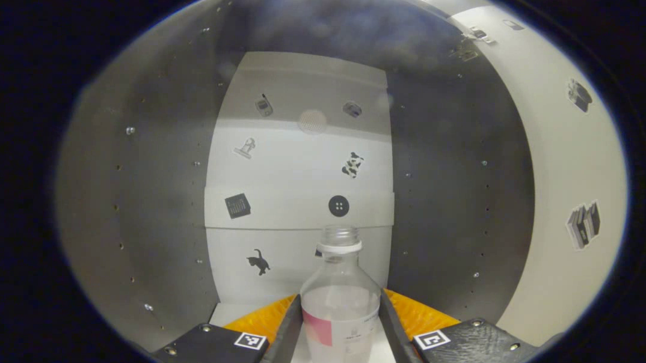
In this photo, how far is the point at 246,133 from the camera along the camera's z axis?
33.1cm

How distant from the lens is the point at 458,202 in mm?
226

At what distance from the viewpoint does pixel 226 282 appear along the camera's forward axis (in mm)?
285

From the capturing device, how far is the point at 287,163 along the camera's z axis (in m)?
0.345

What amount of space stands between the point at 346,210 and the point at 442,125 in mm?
247

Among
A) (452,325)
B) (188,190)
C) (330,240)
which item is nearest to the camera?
(452,325)

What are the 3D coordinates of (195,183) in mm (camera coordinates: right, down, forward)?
(-200, -1, 254)

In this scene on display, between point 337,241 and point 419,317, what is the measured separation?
8.0 cm

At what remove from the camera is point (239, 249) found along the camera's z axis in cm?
30.3

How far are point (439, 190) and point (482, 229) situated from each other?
106 millimetres

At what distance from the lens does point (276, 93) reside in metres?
0.357

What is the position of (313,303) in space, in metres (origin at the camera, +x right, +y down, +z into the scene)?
(-0.008, 0.094, 0.106)

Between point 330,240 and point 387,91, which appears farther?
point 387,91

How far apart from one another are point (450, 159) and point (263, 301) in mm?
445

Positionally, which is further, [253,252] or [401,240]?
[401,240]

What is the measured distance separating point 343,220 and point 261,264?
183mm

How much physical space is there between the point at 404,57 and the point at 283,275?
602mm

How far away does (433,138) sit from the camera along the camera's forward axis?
28.2 centimetres

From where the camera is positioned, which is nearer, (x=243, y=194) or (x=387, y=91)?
(x=243, y=194)

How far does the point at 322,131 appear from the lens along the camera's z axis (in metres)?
0.372

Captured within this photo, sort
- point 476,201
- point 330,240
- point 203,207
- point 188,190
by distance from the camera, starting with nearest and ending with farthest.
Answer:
point 330,240 → point 476,201 → point 188,190 → point 203,207

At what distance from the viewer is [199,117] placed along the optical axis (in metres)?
0.237

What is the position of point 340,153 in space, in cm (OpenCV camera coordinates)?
(3.3, -6.3, 37.6)
